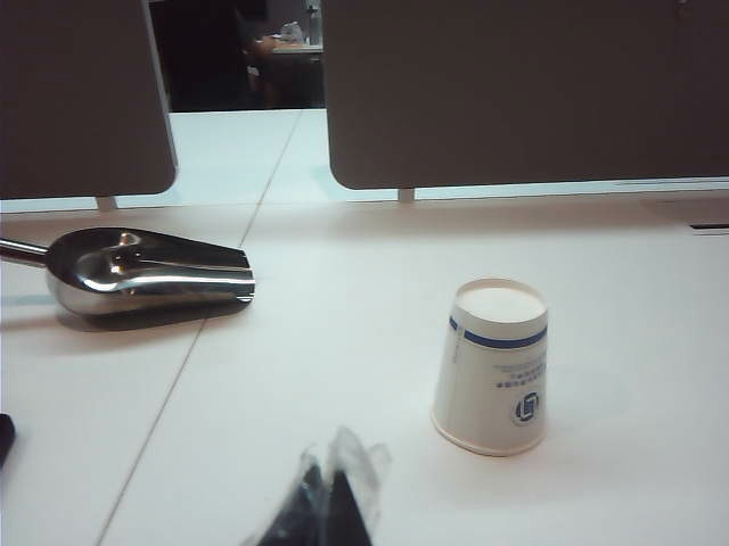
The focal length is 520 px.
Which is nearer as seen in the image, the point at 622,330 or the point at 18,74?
the point at 622,330

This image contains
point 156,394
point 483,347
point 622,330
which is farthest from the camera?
point 622,330

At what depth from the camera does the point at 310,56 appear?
3245 millimetres

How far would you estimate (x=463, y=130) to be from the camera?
64.4cm

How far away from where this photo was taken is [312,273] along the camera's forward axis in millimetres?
514

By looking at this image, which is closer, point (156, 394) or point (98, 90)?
point (156, 394)

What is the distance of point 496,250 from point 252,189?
387 millimetres

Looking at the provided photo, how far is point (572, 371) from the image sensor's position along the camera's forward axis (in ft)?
1.22

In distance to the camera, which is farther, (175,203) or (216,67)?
(216,67)

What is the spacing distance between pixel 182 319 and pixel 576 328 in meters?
0.33

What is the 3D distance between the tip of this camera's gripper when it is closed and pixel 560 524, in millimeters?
215

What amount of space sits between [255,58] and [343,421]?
3.30m

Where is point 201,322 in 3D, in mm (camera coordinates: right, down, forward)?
(-147, 41, 439)

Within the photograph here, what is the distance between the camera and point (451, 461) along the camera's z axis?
0.981 feet

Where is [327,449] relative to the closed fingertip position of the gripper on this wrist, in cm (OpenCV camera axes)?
(-1.9, 6.7, 21.4)

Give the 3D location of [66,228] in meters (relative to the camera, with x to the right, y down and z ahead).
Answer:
(-0.377, -0.057, 0.637)

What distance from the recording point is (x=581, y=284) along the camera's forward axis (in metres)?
0.48

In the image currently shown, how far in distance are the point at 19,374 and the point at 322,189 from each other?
1.515ft

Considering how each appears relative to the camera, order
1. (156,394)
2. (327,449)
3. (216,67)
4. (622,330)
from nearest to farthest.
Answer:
(327,449), (156,394), (622,330), (216,67)

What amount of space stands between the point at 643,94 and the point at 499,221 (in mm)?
233

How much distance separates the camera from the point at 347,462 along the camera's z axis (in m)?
0.30

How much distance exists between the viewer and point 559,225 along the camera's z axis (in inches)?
24.01

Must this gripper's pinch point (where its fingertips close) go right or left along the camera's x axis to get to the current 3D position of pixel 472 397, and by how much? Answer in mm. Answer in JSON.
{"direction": "right", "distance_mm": 65}

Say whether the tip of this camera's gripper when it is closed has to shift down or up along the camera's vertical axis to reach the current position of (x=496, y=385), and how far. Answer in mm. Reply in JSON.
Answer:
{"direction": "down", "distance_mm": 23}

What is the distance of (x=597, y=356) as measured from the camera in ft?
1.26

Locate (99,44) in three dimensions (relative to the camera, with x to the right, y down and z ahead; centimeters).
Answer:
(-31.0, -26.0, 58.7)

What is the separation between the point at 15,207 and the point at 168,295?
0.44 metres
